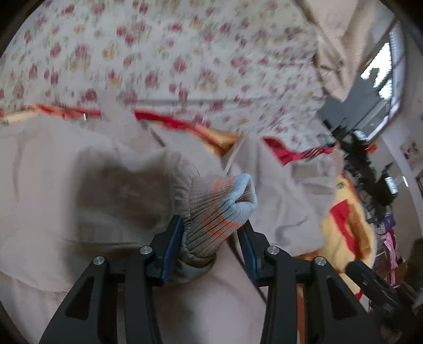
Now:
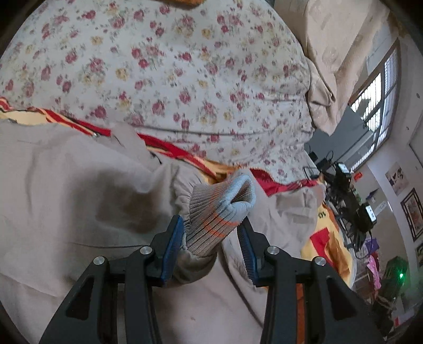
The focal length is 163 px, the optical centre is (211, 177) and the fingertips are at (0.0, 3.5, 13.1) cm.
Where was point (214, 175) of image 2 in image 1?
[220, 145]
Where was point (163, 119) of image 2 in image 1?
[158, 90]
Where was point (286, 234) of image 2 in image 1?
[303, 207]
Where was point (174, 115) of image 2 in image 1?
[170, 85]
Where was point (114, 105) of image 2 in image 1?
[104, 85]
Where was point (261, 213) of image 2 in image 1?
[275, 183]
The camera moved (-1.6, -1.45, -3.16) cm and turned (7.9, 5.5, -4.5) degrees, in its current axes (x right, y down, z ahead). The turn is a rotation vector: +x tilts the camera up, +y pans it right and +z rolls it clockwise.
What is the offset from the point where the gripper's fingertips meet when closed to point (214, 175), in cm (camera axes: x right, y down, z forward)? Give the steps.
Match in image 1: (220, 145)
Lens distortion: small
Corrected for the turn = (220, 145) rotated by (-7.9, -5.5, 4.5) degrees = (206, 168)
Parallax in x = 206 - 214 = -8 px, too small to triangulate
Depth by eye: about 35.1 cm
Right of the camera: about 0.5 cm
Down from the camera: about -0.5 cm
From the fingertips = (right, down, depth) - fingertips = (0.5, -0.5, 35.1) - (0.0, 3.5, 13.1) = (0.5, -4.0, 22.0) cm
Is that point where the fingertips would close? no
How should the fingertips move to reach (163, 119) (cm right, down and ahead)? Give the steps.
Match in image 1: (158, 90)
Lens distortion: too large to triangulate
Depth by eye: about 29.8 cm
Right of the camera: about -9.5 cm
Down from the camera: about -11.5 cm
From the fingertips = (right, down, depth) - fingertips = (-9.5, -11.5, 29.8) - (0.0, 3.5, 13.1) = (-9.5, -15.0, 16.7) cm
Is that point where the fingertips would close? no
